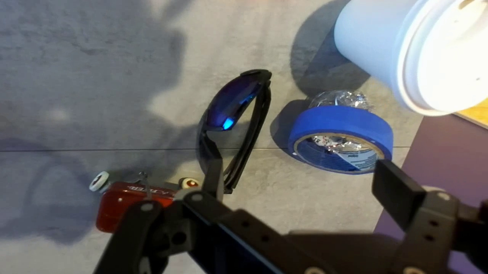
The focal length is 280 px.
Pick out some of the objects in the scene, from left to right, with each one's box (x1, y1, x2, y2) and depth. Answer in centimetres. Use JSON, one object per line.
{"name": "red toy wagon", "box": [89, 171, 201, 233], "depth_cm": 24.6}
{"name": "black sunglasses", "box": [197, 69, 272, 194], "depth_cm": 24.3}
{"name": "blue tape roll", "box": [288, 105, 393, 174], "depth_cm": 22.5}
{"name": "crumpled clear plastic wrapper", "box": [309, 90, 373, 153], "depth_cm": 28.7}
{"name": "white paper cup", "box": [334, 0, 488, 116], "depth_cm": 16.4}
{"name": "purple notebook", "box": [375, 115, 488, 274], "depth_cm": 107.2}

